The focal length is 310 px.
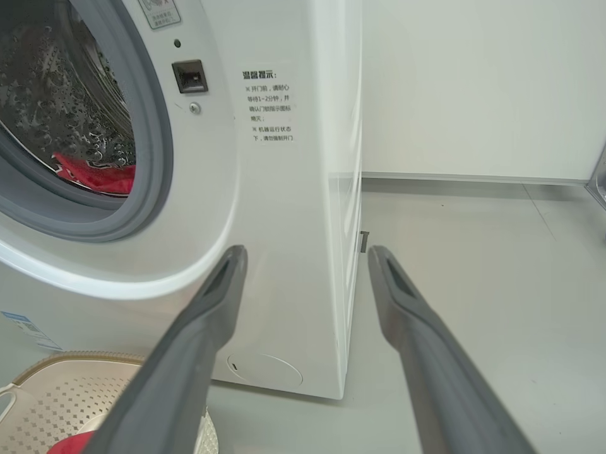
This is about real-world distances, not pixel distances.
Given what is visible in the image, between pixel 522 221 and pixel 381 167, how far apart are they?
37.6 centimetres

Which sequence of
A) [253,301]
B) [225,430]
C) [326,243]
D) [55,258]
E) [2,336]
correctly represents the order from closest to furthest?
[326,243] → [253,301] → [55,258] → [225,430] → [2,336]

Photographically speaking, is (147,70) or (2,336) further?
(2,336)

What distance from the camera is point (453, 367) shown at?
7.0cm

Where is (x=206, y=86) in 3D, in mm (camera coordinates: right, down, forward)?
(-67, -97, 218)

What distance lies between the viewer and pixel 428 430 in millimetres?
66

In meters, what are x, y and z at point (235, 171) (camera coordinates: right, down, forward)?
(-0.053, -0.044, 0.244)

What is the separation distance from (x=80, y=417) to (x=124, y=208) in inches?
14.32

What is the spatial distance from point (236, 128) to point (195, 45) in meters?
0.058

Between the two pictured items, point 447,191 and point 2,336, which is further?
point 447,191

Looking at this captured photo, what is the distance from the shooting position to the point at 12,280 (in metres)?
0.396

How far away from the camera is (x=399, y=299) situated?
0.090m

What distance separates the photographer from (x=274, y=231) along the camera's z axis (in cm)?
26.0

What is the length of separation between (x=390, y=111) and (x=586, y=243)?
540 mm

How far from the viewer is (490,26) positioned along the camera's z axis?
0.620 metres

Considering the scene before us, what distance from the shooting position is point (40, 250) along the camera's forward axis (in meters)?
0.372

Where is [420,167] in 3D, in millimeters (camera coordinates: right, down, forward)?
(308, -158, 833)

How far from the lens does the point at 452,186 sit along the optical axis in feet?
3.079

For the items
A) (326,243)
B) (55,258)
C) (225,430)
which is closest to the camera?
(326,243)

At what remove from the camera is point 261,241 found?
0.884 feet

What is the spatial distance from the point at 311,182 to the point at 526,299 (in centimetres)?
57.8

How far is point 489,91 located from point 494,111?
0.158ft

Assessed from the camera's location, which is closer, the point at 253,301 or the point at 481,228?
the point at 253,301
